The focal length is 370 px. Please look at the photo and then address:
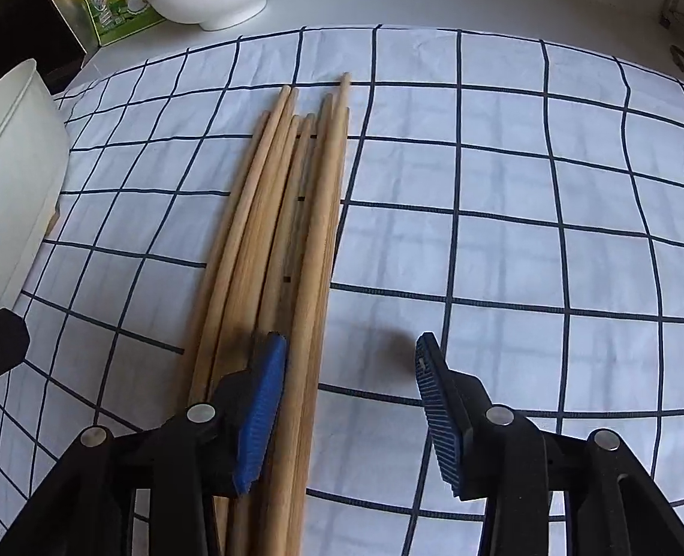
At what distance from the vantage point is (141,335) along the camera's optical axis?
14.6 centimetres

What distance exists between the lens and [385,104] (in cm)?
17.6

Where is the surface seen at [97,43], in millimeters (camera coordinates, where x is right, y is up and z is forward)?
(-318, 294, 323)

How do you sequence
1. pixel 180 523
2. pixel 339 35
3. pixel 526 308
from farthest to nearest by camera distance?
1. pixel 339 35
2. pixel 526 308
3. pixel 180 523

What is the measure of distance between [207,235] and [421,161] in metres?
0.104

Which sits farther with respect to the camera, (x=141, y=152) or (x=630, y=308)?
(x=141, y=152)

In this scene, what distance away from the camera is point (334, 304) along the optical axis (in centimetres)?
13.9

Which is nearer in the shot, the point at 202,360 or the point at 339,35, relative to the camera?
the point at 202,360

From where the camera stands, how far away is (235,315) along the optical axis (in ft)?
0.444

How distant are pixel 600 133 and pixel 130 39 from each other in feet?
1.530

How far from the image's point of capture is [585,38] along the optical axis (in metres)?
0.191

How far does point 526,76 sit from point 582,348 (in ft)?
0.441

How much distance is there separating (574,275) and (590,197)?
43mm

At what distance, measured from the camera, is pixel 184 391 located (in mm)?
130

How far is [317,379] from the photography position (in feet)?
0.418

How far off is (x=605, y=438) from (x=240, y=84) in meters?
0.241

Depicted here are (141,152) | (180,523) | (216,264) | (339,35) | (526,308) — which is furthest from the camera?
(141,152)

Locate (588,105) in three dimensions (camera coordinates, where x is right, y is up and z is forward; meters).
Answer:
(0.128, 0.088, 0.143)

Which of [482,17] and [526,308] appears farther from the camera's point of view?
[482,17]

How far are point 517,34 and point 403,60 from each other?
11.3cm

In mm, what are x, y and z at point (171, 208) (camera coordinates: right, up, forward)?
(-88, 35, 173)

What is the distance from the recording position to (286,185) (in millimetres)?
162

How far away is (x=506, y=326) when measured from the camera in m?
0.124
